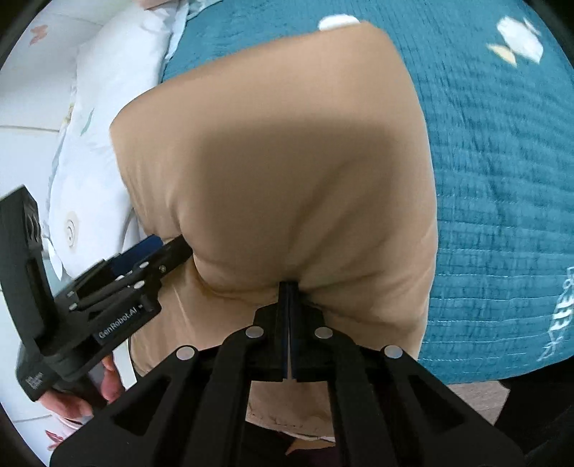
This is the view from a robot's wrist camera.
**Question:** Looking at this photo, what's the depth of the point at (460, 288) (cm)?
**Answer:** Roughly 12.8 cm from the viewpoint.

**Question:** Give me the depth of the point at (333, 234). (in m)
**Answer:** Around 0.098 m.

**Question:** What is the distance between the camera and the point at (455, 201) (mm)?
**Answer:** 127 mm.

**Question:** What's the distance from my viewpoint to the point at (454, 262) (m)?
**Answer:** Depth: 0.130 m.

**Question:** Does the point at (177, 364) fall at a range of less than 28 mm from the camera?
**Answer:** No.

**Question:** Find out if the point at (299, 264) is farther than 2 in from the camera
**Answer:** Yes.

